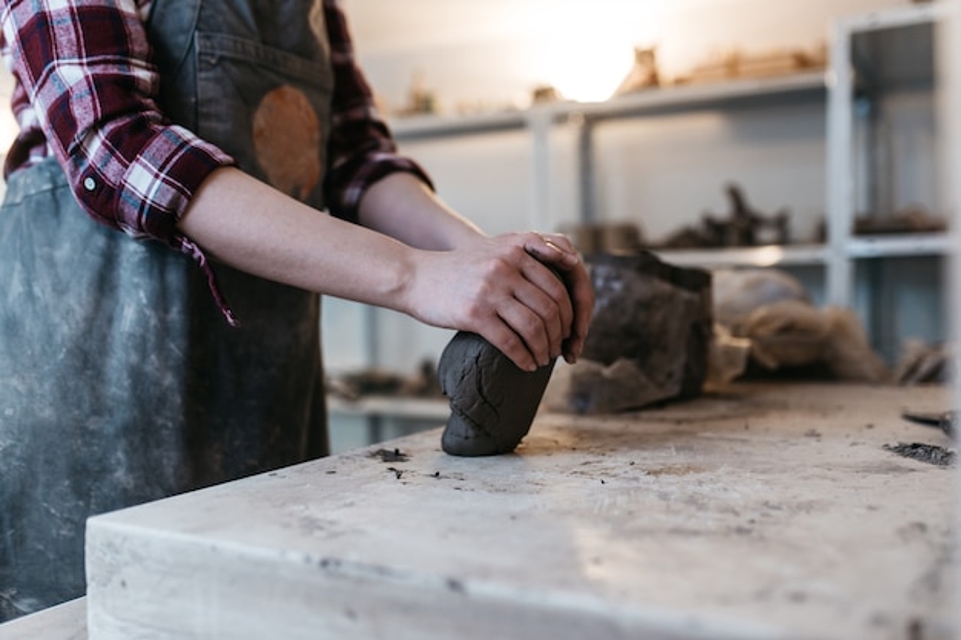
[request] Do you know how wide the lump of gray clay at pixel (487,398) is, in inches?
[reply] 4.3 in
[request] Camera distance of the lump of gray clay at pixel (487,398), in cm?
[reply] 126.9 cm
